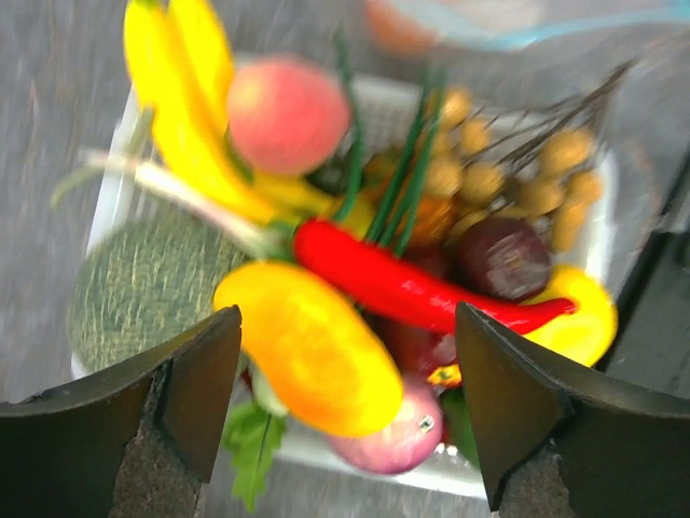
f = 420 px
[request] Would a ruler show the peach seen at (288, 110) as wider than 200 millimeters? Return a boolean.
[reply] False
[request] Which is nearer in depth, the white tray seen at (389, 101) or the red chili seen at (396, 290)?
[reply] Closer: the red chili
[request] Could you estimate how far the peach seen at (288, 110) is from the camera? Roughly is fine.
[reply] About 240 millimeters.
